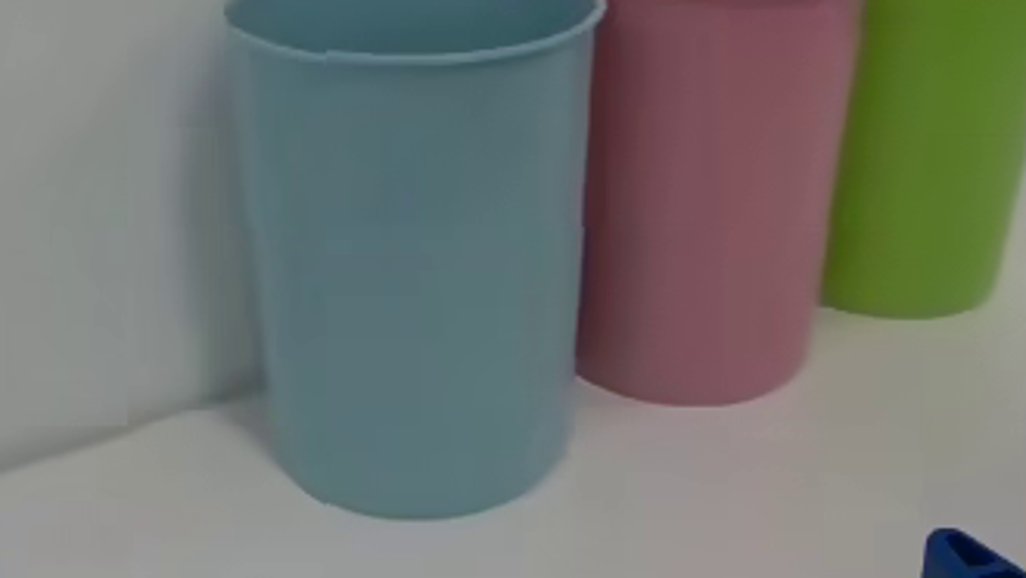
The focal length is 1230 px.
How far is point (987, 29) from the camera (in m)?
0.640
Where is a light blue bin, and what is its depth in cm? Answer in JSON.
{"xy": [415, 181], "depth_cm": 48.4}
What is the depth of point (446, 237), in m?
0.499
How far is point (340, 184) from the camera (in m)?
0.488
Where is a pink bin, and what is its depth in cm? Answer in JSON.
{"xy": [722, 85], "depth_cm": 56.0}
